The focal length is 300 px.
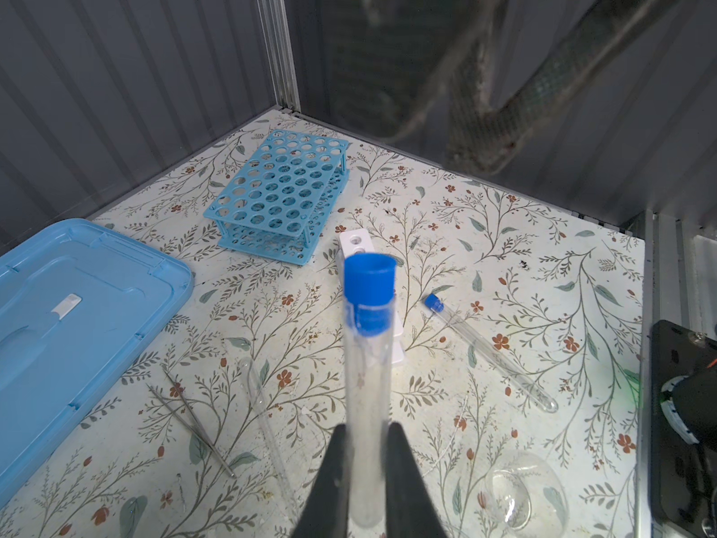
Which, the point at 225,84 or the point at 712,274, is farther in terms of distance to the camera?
the point at 225,84

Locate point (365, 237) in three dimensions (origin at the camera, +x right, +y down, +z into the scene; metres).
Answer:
(0.009, -0.035, 0.361)

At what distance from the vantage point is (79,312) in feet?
1.17

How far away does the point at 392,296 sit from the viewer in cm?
7.0

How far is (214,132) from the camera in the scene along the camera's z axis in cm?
61.7

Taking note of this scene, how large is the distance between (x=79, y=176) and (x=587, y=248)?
743 mm

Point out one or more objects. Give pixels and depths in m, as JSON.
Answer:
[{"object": "blue-capped test tube", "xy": [366, 372], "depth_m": 0.079}]

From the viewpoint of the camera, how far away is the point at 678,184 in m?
0.42

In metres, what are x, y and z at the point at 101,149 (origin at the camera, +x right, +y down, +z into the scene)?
(-0.391, -0.171, 0.470)

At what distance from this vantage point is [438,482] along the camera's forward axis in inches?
10.09

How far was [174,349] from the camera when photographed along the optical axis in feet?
1.09

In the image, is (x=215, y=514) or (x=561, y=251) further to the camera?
(x=561, y=251)

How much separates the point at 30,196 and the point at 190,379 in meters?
0.36

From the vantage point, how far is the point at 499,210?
459 mm

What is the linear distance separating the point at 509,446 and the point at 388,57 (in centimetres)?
31.8

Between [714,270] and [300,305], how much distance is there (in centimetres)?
54.5

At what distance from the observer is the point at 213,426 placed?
0.942ft

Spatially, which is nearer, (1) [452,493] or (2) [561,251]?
(1) [452,493]
